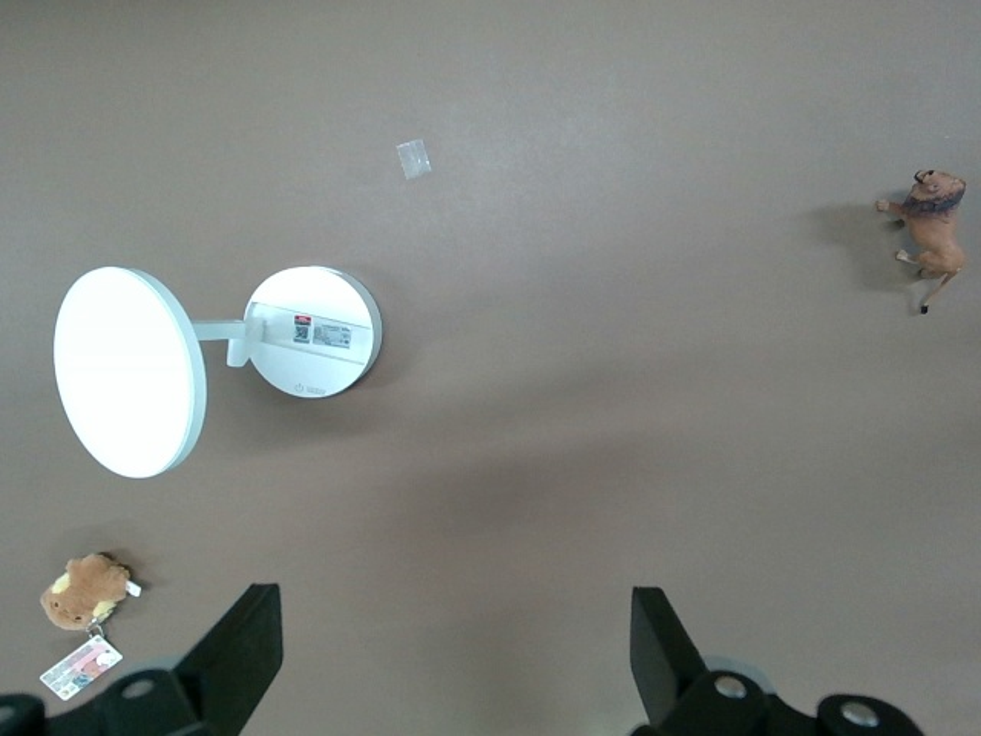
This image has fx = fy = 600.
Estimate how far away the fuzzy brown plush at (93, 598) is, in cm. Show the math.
Physical span: about 5.8 cm
Edges: (65, 573), (109, 613)
Apparent span = sqrt((109 - 65)^2 + (613 - 573)^2) = 59 px
Depth = focal length * physical span / apparent span = 600 * 5.8 / 59 = 59.0 cm
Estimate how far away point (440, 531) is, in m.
0.59
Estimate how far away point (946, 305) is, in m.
0.54
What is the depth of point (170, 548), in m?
0.61
